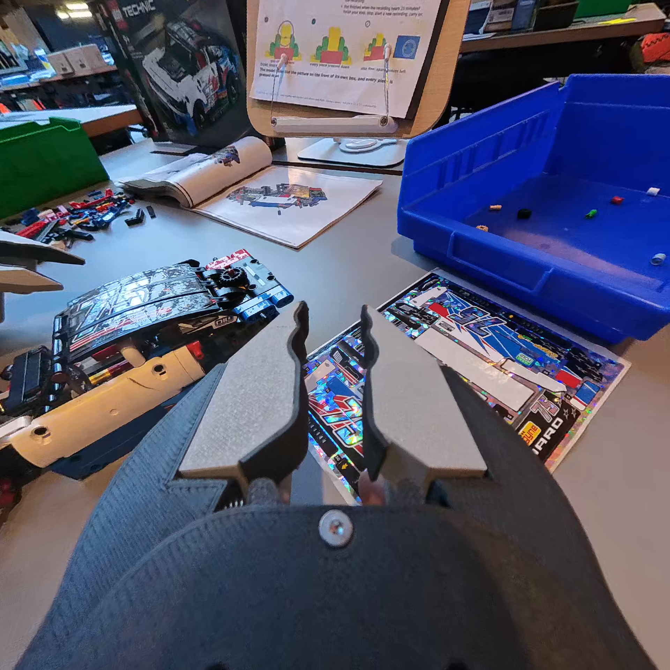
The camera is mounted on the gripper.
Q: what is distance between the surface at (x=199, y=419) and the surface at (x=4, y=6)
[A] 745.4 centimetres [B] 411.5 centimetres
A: [A] 745.4 centimetres
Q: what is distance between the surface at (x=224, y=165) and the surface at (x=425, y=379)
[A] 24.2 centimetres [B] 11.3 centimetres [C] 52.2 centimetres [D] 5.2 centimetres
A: [C] 52.2 centimetres
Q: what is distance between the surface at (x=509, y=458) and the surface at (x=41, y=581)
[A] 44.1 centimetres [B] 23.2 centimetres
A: [B] 23.2 centimetres
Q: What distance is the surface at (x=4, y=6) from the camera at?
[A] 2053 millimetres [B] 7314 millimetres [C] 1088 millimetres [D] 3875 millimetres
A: [D] 3875 millimetres
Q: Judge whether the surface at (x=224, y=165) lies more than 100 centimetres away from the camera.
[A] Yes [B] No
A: [B] No
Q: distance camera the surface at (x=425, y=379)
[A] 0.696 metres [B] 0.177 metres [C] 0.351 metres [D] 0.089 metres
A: [D] 0.089 metres
